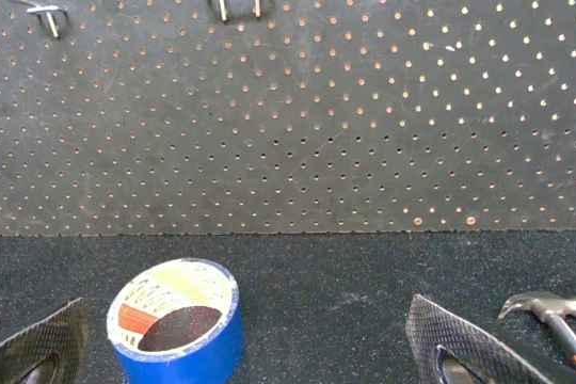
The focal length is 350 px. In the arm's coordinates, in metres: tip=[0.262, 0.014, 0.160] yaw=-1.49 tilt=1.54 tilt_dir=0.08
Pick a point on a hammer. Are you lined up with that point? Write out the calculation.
Hammer: at (536, 307)
Going straight down, the gripper lands: below the picture
Offset right in the picture ≈ 0.201 m
Offset up in the picture ≈ 0.113 m
Picture right, in the arm's axes = (cos(yaw), sin(yaw)) = (cos(-1.49), sin(-1.49)) = (0.081, -0.997)
Picture up, in the arm's axes = (-sin(yaw), cos(yaw)) = (0.997, 0.081)
Move = offset right * picture right + offset up * picture up = 0.201 * (0.081, -0.997) + 0.113 * (0.997, 0.081) = (0.129, -0.191) m
New position = tip + move = (0.262, 0.014) + (0.129, -0.191) = (0.391, -0.177) m
Distance to move = sqrt(0.129^2 + (-0.191)^2) = 0.230 m
Lined up (within 0.02 m)? 0.230 >= 0.02, so no
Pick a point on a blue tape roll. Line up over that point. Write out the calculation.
Blue tape roll: at (177, 320)
Going straight down, the gripper lands: below the picture
Offset right in the picture ≈ -0.072 m
Offset up in the picture ≈ 0.126 m
Picture right, in the arm's axes = (cos(yaw), sin(yaw)) = (cos(-1.49), sin(-1.49)) = (0.081, -0.997)
Picture up, in the arm's axes = (-sin(yaw), cos(yaw)) = (0.997, 0.081)
Move = offset right * picture right + offset up * picture up = -0.072 * (0.081, -0.997) + 0.126 * (0.997, 0.081) = (0.120, 0.082) m
New position = tip + move = (0.262, 0.014) + (0.120, 0.082) = (0.382, 0.096) m
Distance to move = sqrt(0.120^2 + 0.082^2) = 0.145 m
Lined up to begin with (within 0.02 m)? 0.145 >= 0.02, so no
